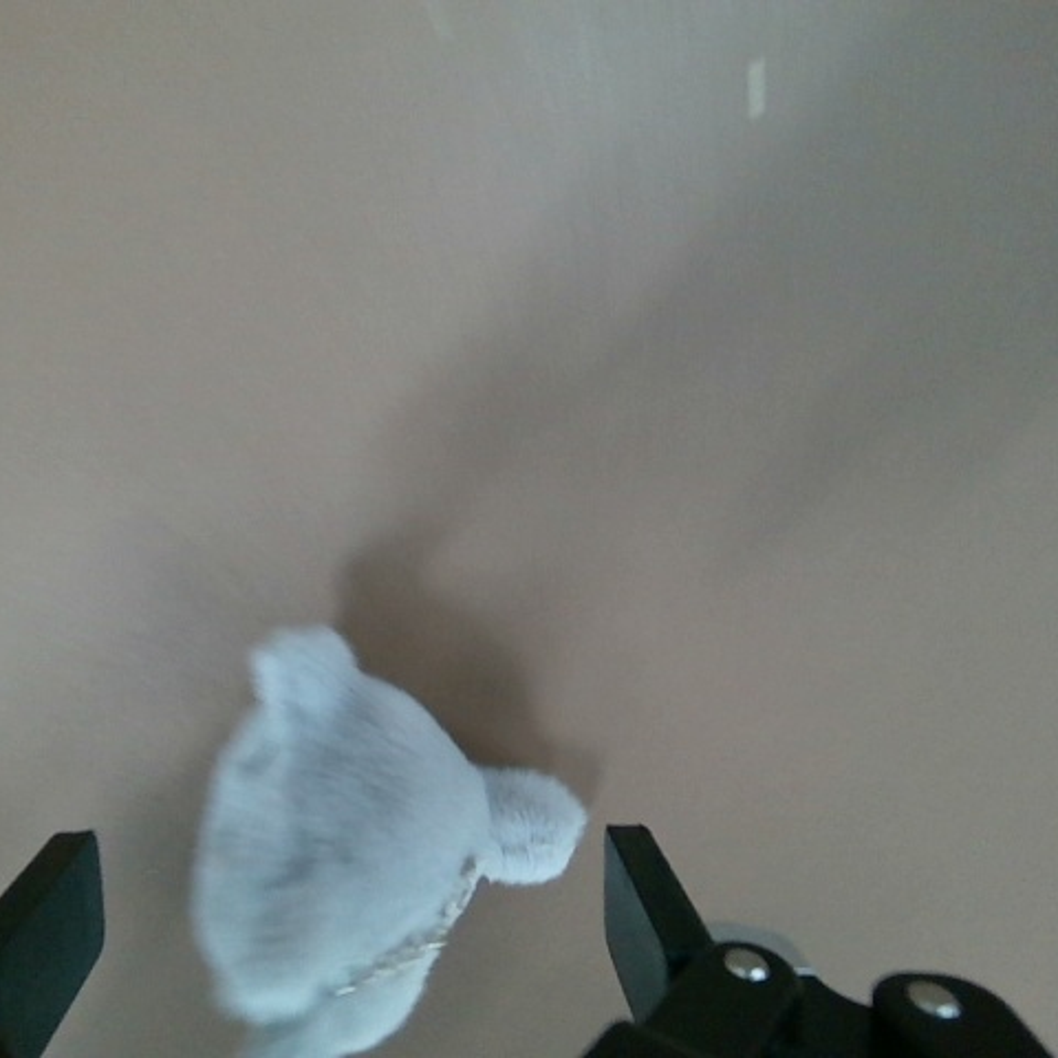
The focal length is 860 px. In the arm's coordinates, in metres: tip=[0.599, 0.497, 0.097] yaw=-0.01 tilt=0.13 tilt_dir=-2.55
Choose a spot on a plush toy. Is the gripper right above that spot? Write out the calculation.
Plush toy: at (353, 832)
Spot straight below the gripper: (383, 744)
Offset right in the image ≈ -0.006 m
Offset up in the image ≈ -0.017 m
Image right, in the arm's axes = (cos(yaw), sin(yaw)) = (cos(-0.01), sin(-0.01)) = (1.000, -0.010)
Image up, in the arm's axes = (-sin(yaw), cos(yaw)) = (0.010, 1.000)
Move = offset right · image right + offset up · image up = -0.006 · (1.000, -0.010) + (-0.017) · (0.010, 1.000) = (-0.006, -0.017) m
Target = tip + move = (0.599, 0.497) + (-0.006, -0.017) = (0.593, 0.480) m
Length of the move = √((-0.006)² + (-0.017)²) = 0.018 m
Lined up (within 0.02 m)? 0.018 < 0.02, so yes
